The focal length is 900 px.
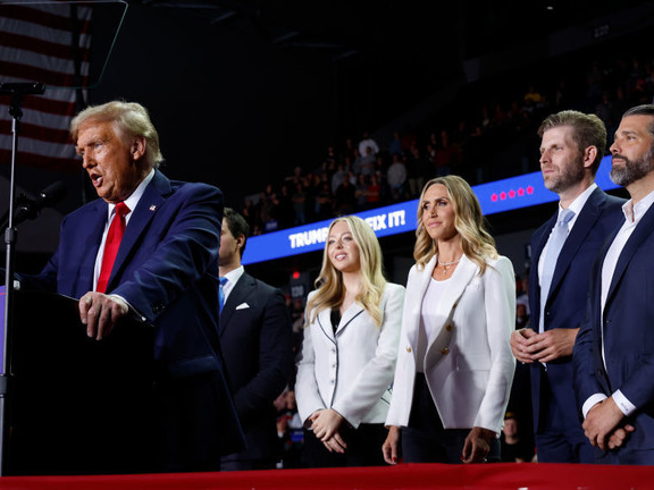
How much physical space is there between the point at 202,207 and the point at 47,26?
839 centimetres

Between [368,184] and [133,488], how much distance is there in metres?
14.1

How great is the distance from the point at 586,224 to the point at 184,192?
138 cm

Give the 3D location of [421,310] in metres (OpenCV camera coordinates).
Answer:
(0.36, 0.25, 3.46)

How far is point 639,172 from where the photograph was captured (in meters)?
2.57

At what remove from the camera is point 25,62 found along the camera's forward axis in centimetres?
890

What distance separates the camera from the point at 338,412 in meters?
3.70

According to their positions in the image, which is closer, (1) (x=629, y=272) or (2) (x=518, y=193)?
(1) (x=629, y=272)

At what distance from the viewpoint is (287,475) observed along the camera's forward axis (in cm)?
154

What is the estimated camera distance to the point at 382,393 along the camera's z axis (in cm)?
377

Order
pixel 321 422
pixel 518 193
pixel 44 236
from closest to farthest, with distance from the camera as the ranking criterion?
pixel 321 422, pixel 518 193, pixel 44 236

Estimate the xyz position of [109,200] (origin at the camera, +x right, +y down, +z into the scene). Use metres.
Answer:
(-0.61, -0.13, 2.51)

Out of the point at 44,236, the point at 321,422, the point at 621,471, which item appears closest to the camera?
the point at 621,471

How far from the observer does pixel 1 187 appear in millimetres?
16487

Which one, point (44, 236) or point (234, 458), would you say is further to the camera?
point (44, 236)

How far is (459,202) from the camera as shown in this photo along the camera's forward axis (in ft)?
11.6

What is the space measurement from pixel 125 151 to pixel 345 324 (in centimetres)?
166

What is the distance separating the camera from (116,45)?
57.1 feet

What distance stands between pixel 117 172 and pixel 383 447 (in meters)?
1.65

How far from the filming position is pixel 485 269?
11.1ft

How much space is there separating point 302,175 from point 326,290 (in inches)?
617

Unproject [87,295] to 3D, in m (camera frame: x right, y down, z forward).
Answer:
(-0.51, 0.11, 1.92)

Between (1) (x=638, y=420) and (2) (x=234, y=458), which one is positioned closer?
(1) (x=638, y=420)
